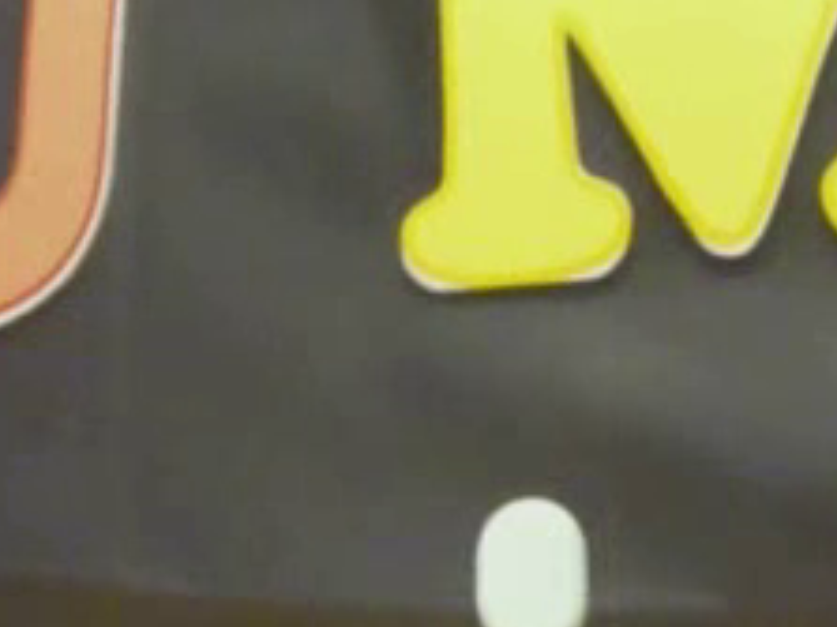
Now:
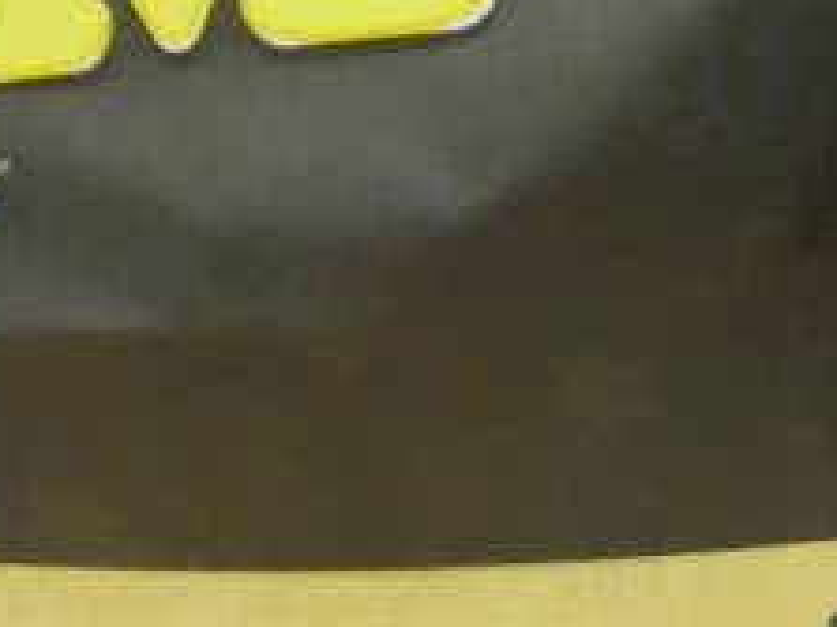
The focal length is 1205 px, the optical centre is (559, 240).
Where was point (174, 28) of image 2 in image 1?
[726, 223]
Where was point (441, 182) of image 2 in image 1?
out of view
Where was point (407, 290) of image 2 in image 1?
out of view
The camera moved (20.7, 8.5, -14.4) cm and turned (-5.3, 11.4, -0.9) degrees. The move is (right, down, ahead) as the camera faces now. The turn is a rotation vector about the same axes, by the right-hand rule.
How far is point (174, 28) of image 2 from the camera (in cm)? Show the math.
Match in image 1: (726, 223)
Lens distortion: too large to triangulate
Estimated depth ≈ 69.9 cm
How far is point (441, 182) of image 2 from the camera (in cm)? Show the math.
Match in image 1: out of view, so can't triangulate
Estimated depth ≈ 68.7 cm
